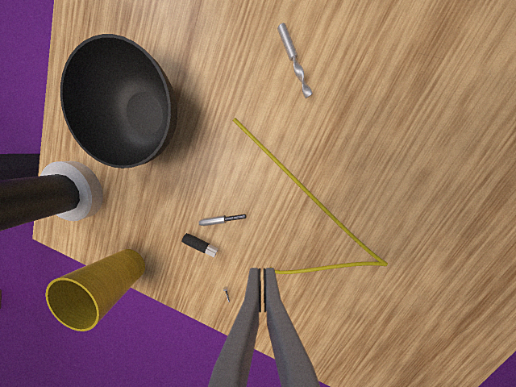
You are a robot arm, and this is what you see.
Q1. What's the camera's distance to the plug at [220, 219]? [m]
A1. 0.263 meters.

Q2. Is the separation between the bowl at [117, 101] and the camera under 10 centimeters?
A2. No.

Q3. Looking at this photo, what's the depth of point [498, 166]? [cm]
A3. 20.9 centimeters.

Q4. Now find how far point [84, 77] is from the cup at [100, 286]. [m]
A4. 0.249 meters.

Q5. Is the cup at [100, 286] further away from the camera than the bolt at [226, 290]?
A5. No.

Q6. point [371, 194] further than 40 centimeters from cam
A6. No.

